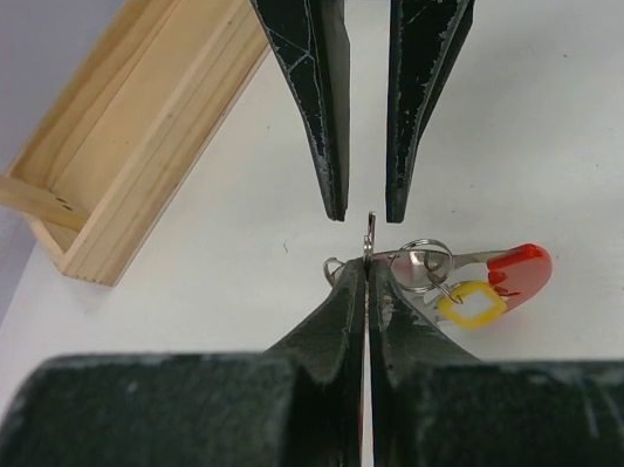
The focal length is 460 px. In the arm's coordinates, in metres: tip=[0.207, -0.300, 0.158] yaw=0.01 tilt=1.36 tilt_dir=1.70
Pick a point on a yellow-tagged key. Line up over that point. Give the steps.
Yellow-tagged key: at (465, 289)
Spot straight below the gripper: (493, 336)
Gap right in the picture ~ 0.019 m, after correcting for the viewing angle (in raw pixels, the point is left of the landing spot)
Gap up in the picture ~ 0.000 m
Picture right, in the arm's axes = (cos(yaw), sin(yaw)) = (cos(0.01), sin(0.01)) = (1.000, 0.010)
Picture up, in the arm's axes = (-sin(yaw), cos(yaw)) = (-0.010, 1.000)
Move = gap right * picture right + gap up * picture up = 0.019 * (1.000, 0.010) + 0.000 * (-0.010, 1.000) = (0.019, 0.000) m
Goal = tip + move = (0.207, -0.300) + (0.019, 0.000) = (0.226, -0.300) m
Distance to move = sqrt(0.019**2 + 0.000**2) = 0.019 m
Lined up before moving (within 0.02 m)? 0.019 < 0.02, so yes
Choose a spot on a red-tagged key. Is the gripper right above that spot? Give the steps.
Red-tagged key: at (520, 274)
Spot straight below the gripper: (493, 336)
Gap right in the picture ~ 0.038 m
Gap up in the picture ~ 0.006 m
Picture right, in the arm's axes = (cos(yaw), sin(yaw)) = (cos(0.01), sin(0.01)) = (1.000, 0.010)
Picture up, in the arm's axes = (-sin(yaw), cos(yaw)) = (-0.010, 1.000)
Move = gap right * picture right + gap up * picture up = 0.038 * (1.000, 0.010) + 0.006 * (-0.010, 1.000) = (0.038, 0.006) m
Goal = tip + move = (0.207, -0.300) + (0.038, 0.006) = (0.245, -0.294) m
Distance to move = sqrt(0.038**2 + 0.006**2) = 0.038 m
Lined up (within 0.02 m)? 0.038 >= 0.02, so no
